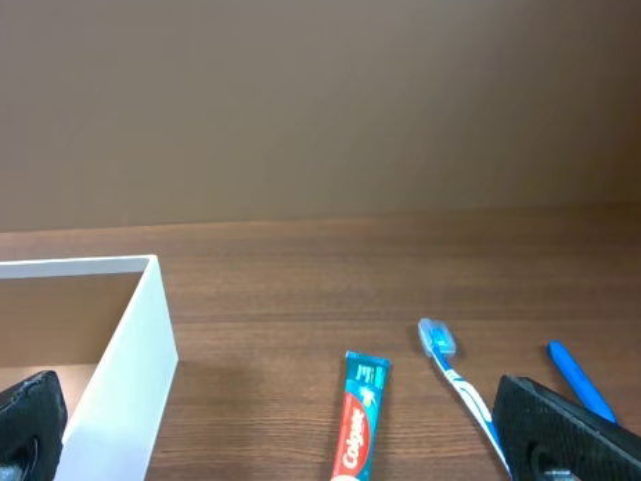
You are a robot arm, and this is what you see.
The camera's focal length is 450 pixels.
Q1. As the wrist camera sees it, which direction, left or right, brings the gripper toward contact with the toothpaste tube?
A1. right

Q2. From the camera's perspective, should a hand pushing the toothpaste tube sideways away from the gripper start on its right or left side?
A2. left

